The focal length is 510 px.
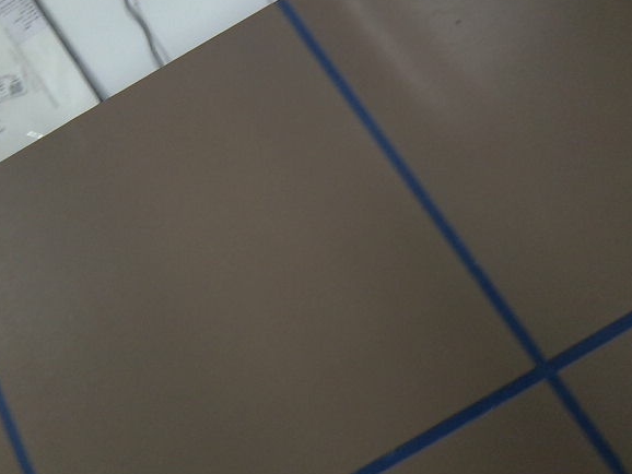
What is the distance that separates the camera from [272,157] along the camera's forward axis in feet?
1.48

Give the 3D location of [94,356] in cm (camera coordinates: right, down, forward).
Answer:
(-18.9, 10.2, 43.1)

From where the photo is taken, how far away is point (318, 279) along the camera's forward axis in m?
0.42

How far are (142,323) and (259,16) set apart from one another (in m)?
0.30

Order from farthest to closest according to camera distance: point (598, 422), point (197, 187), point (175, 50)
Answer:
point (175, 50), point (197, 187), point (598, 422)

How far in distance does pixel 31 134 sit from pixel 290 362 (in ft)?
1.42

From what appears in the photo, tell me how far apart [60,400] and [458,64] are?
0.45m

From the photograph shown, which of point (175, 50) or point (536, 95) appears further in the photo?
point (175, 50)

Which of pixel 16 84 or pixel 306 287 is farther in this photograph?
pixel 16 84

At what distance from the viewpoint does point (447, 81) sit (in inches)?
17.50

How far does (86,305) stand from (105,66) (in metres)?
0.32

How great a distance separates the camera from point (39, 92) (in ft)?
2.00

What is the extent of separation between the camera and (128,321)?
434mm

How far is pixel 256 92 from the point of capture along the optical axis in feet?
1.52

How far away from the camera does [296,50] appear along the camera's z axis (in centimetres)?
46.9

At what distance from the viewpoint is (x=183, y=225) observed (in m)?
0.45

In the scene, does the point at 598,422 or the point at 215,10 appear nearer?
the point at 598,422

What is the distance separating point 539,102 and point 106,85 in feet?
1.57

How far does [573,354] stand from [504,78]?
0.766ft

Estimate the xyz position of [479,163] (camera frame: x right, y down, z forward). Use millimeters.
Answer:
(136, -62, 425)

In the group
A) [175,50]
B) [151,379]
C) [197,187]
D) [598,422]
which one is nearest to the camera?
[598,422]

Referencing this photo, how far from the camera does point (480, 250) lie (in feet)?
1.35

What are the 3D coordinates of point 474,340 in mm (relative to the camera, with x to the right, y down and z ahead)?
(122, 80, 397)
